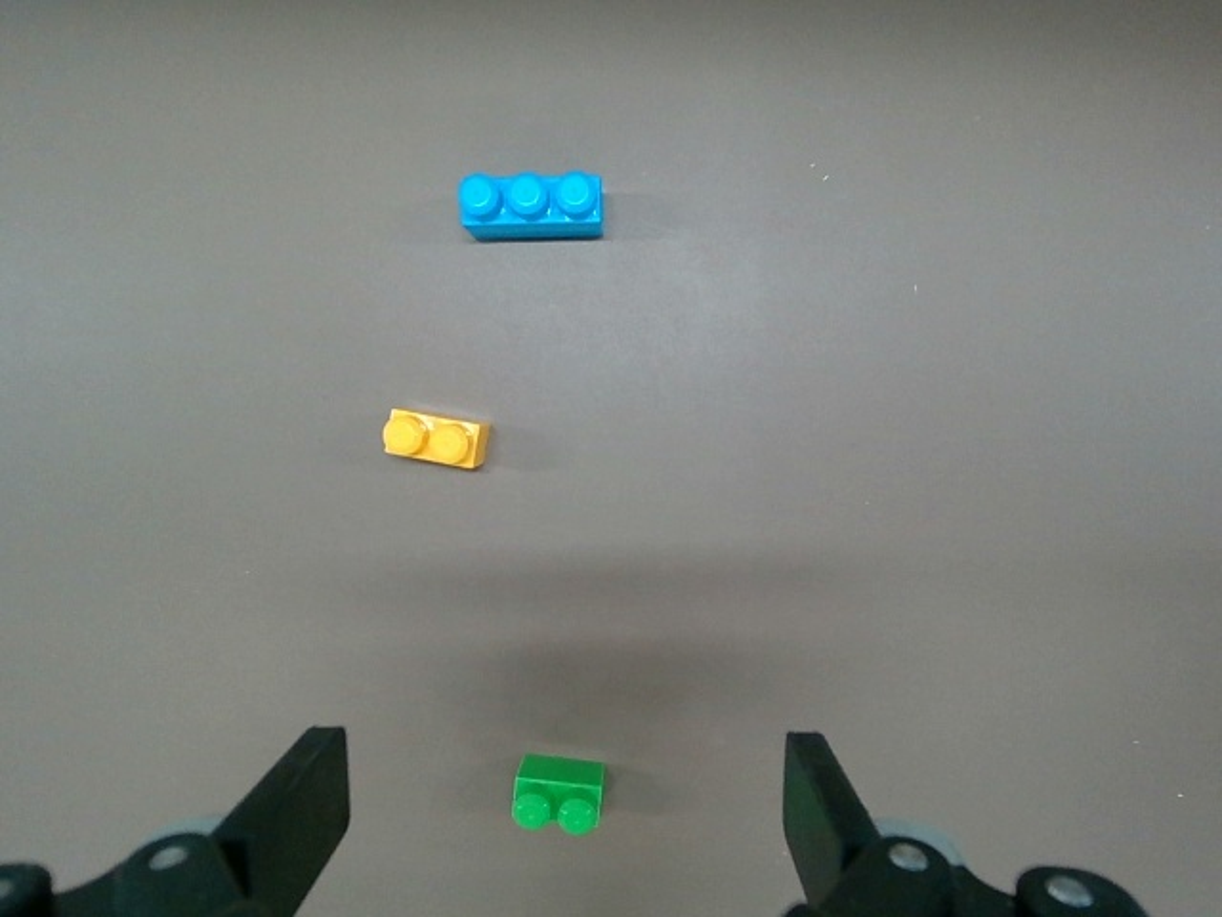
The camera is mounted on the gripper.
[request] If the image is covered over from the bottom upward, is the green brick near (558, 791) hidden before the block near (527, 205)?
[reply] yes
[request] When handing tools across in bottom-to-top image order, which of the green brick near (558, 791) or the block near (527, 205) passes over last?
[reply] the block
